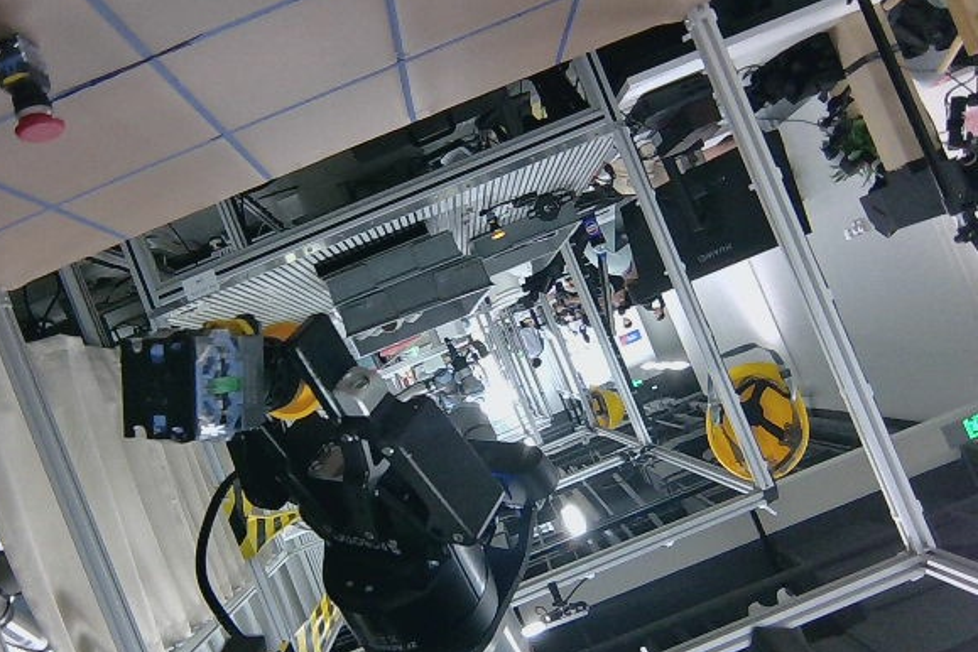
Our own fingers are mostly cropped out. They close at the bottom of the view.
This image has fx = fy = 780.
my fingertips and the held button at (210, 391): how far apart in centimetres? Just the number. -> 20.5
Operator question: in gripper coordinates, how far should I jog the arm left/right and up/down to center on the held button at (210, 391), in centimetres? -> left by 11.0, up by 2.9
